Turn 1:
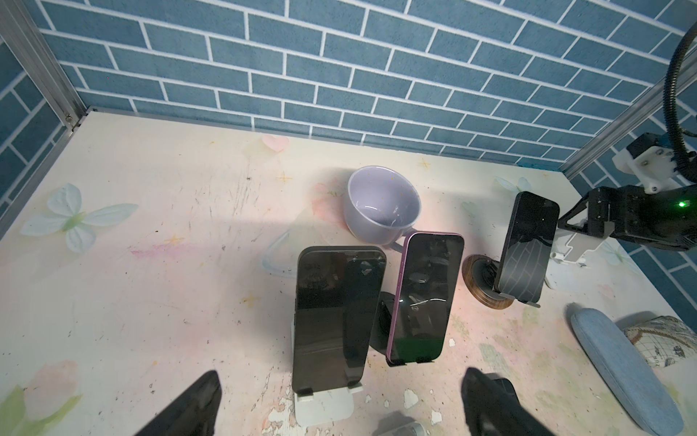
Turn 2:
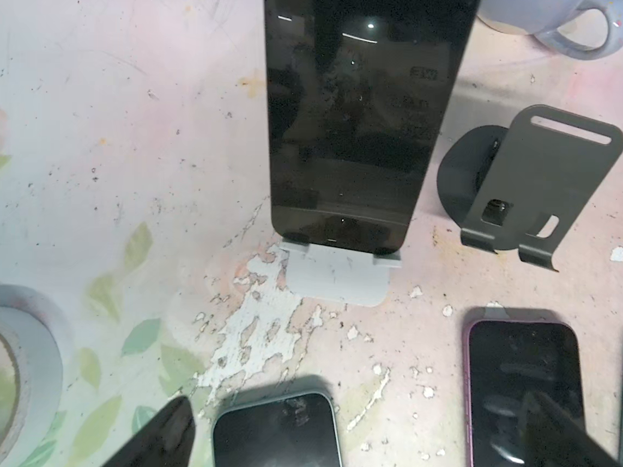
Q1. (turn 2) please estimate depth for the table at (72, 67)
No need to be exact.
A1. I'd estimate 28 centimeters.

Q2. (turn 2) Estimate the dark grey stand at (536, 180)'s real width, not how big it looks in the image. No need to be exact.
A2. Around 10 centimeters across.

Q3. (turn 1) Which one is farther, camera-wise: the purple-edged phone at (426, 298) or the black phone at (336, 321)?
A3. The more distant is the purple-edged phone.

